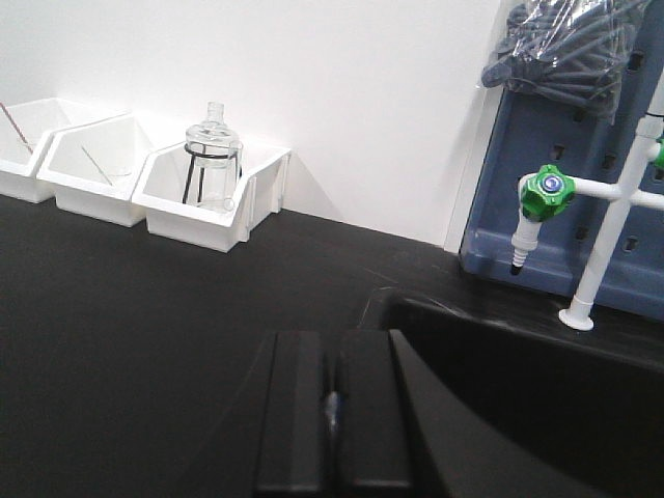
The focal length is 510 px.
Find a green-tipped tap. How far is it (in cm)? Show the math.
Position in the image: (547, 192)
Edge pixels: (524, 215), (565, 175)
Apparent size = √((565 - 524)² + (215 - 175)²) = 57 px
Real size ≈ 5.2 cm
Depth = focal length × real size / apparent size = 510 × 5.2 / 57 = 46.5 cm
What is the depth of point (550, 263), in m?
0.75
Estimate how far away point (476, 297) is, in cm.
71.7
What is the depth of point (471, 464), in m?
0.07
